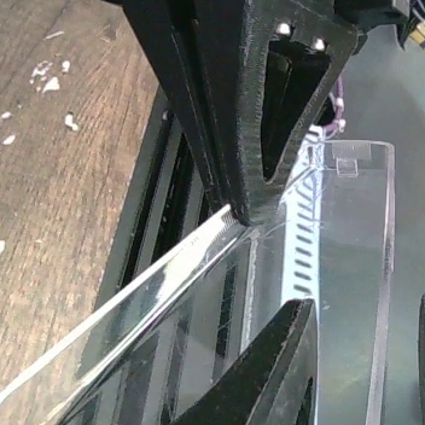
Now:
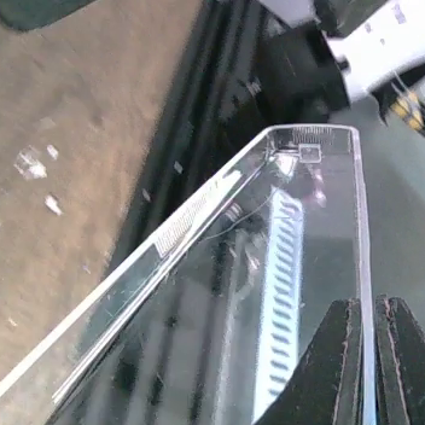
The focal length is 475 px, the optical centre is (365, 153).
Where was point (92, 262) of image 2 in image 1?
[114, 183]
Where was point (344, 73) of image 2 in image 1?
out of view
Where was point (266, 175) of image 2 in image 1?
hidden
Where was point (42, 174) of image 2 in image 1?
[57, 88]
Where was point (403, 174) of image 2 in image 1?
[421, 103]
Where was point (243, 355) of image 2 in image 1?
[267, 279]
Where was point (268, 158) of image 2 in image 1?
hidden
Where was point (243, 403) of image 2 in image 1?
hidden
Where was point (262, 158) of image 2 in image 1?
hidden
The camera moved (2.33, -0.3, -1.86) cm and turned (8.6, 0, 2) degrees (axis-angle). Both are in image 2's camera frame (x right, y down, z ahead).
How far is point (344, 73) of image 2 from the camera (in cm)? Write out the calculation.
Same point in image 1: out of view, so can't triangulate
Estimated depth ≈ 39.7 cm
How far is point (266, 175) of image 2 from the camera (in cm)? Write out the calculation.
Same point in image 1: hidden, so can't triangulate
Estimated depth ≈ 48.9 cm
